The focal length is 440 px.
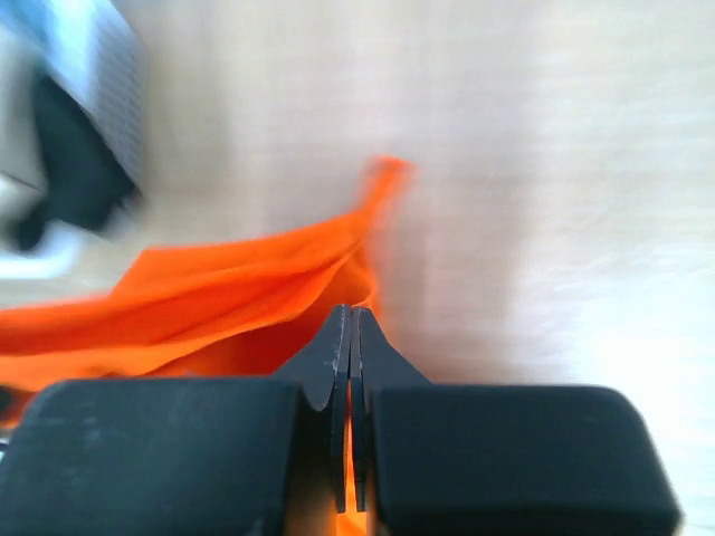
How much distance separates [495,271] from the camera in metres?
0.340

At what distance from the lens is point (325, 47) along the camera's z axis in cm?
37.7

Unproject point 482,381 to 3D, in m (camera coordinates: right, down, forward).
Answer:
(0.096, 0.089, 0.342)

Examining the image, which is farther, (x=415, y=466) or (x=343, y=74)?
(x=343, y=74)

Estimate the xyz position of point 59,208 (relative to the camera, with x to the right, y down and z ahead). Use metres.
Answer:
(-0.209, -0.041, 0.302)

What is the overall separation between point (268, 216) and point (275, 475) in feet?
1.198

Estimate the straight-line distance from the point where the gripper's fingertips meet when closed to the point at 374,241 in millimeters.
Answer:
217

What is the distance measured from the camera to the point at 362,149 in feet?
1.205

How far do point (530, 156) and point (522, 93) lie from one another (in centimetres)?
5.0

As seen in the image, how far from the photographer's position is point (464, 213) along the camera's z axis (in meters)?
0.346

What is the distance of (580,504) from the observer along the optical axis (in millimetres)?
30

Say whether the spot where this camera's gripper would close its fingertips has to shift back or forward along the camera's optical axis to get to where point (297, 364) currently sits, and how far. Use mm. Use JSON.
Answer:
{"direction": "back", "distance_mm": 54}

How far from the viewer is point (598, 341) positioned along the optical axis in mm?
320

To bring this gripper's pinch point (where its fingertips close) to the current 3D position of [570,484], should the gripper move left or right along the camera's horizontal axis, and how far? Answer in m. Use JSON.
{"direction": "right", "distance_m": 0.018}

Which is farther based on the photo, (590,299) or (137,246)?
(137,246)

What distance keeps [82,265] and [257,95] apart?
0.817 feet

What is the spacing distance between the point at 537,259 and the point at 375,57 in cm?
21.2

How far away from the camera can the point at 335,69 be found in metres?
0.374

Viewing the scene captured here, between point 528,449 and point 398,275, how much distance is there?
0.327 m

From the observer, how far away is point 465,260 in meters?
0.346

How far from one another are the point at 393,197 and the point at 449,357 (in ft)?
0.451

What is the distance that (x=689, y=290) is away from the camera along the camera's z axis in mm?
306

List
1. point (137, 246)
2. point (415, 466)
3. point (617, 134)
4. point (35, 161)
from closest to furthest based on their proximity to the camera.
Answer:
point (415, 466), point (35, 161), point (617, 134), point (137, 246)

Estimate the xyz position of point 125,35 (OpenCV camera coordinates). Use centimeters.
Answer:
(-20.6, -20.5, 38.1)

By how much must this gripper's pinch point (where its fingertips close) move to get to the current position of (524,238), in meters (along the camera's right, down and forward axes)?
(0.129, -0.040, 0.185)

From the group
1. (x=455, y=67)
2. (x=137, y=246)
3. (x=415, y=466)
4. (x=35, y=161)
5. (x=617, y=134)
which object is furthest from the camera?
(x=137, y=246)

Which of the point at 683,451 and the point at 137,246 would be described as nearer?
the point at 683,451
